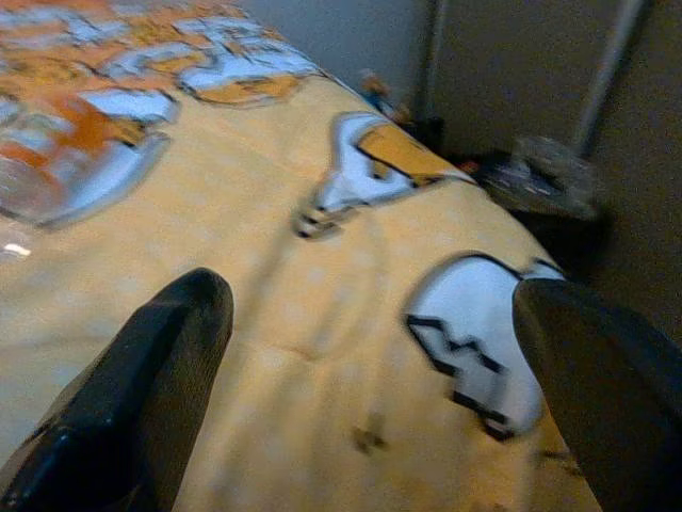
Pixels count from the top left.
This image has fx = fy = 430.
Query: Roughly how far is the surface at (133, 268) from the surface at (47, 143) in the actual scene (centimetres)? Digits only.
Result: 12.9
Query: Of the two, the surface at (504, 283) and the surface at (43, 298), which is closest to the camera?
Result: surface at (43, 298)
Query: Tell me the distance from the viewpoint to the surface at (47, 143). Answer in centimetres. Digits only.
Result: 28.8
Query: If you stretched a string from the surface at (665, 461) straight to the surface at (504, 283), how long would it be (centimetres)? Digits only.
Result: 19.5
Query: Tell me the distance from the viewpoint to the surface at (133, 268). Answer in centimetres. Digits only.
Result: 23.2
